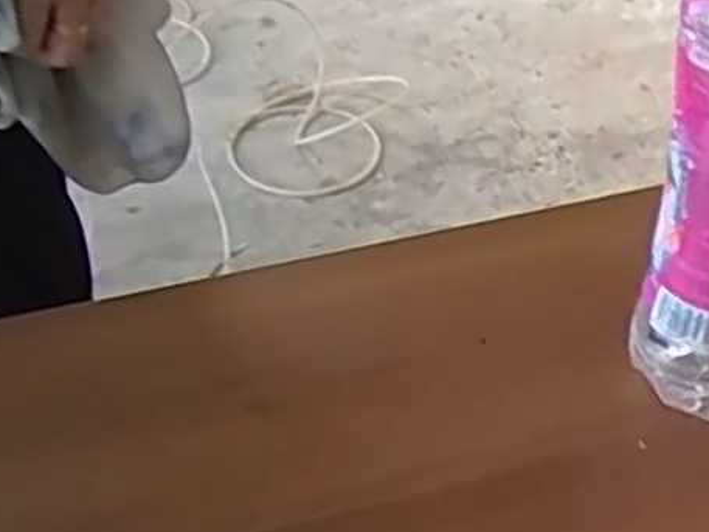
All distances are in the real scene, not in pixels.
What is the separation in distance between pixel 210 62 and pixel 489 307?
1.445 metres

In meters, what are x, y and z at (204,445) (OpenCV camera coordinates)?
(-0.059, 0.071, 0.412)

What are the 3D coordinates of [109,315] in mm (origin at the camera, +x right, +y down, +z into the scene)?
(-110, 22, 475)

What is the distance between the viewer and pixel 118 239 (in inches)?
57.98

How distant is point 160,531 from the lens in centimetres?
38.2

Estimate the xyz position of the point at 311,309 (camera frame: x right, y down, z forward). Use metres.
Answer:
(-0.019, 0.020, 0.472)

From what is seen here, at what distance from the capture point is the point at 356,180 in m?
1.614

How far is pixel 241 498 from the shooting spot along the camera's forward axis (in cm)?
39.2

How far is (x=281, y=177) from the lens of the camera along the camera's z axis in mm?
1613

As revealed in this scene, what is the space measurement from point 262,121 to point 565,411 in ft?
4.462

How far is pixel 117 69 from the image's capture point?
0.625 m

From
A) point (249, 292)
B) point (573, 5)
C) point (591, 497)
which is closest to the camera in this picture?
point (591, 497)

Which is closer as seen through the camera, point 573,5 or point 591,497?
point 591,497

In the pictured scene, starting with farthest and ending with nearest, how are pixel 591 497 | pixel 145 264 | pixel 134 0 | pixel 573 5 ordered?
1. pixel 573 5
2. pixel 145 264
3. pixel 134 0
4. pixel 591 497

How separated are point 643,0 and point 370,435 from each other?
69.95 inches

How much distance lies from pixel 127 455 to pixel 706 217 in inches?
9.25

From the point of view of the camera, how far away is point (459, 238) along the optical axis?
1.662 feet

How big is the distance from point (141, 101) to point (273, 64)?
1202 mm

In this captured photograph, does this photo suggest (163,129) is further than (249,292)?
Yes

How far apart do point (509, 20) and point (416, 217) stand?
60.4cm

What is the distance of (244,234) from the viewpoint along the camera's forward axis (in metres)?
1.459

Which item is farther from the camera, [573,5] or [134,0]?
[573,5]

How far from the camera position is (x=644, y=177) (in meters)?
1.616
